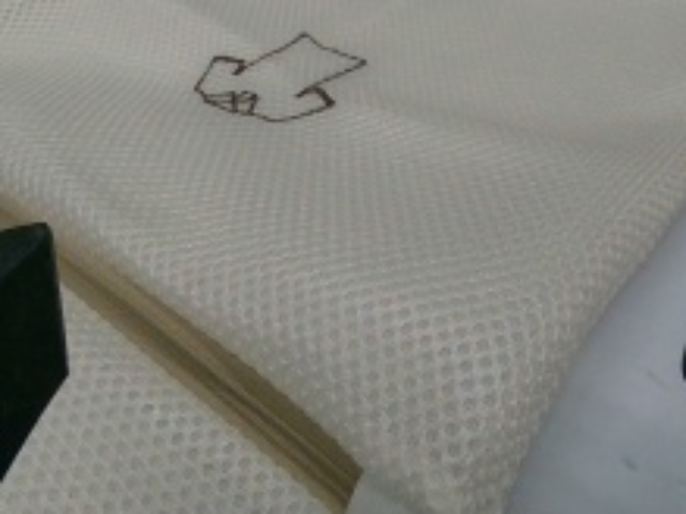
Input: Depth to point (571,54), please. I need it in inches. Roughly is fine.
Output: ~11 inches.
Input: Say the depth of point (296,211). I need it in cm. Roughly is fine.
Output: ~19 centimetres.
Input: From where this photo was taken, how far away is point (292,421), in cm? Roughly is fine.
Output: ~15 centimetres.
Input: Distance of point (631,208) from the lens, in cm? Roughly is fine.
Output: ~21 centimetres.
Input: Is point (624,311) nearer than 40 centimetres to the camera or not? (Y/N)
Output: Y.
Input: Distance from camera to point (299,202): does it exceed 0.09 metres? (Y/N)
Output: Y.
